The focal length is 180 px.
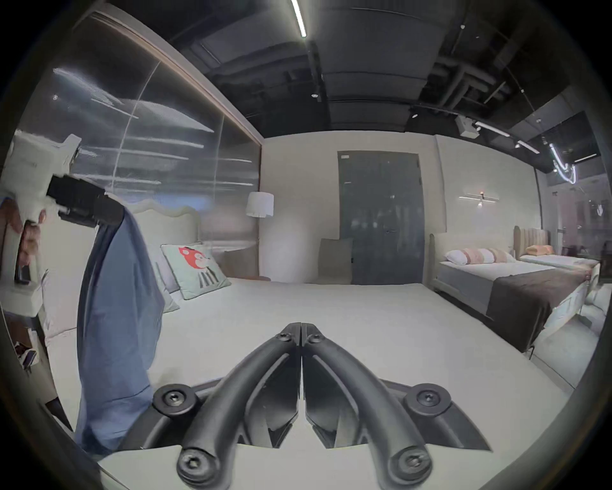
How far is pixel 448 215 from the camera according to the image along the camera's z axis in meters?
2.456

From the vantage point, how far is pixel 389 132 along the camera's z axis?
2.610 meters

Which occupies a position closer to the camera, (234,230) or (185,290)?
(185,290)

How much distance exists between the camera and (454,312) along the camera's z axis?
642 mm

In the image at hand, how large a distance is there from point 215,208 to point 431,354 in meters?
2.265

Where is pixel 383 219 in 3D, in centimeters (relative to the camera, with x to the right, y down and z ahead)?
(124.9, -42.9, 272.8)

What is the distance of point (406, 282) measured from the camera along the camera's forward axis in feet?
8.883

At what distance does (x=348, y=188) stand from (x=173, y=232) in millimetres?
2516

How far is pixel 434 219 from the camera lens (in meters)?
2.548

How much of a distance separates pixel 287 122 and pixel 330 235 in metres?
2.325

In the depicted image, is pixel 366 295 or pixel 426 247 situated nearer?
pixel 366 295

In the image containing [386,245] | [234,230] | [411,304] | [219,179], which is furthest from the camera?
[386,245]

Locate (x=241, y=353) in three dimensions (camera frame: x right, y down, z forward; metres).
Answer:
(-0.198, 0.329, 0.472)

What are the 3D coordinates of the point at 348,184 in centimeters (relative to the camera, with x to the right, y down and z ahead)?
(69.4, -99.6, 279.8)

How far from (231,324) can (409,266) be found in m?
2.861

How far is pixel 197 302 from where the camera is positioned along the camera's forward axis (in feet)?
2.829

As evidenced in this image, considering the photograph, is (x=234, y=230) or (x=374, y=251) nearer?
(x=234, y=230)

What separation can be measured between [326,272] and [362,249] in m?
1.078

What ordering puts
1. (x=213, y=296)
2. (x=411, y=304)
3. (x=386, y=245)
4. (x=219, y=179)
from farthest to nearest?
(x=386, y=245) > (x=219, y=179) > (x=213, y=296) > (x=411, y=304)

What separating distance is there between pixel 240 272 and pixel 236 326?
197.7cm

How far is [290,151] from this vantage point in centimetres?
295.1

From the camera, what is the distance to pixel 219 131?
1.845 m

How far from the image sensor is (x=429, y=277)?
8.328 ft
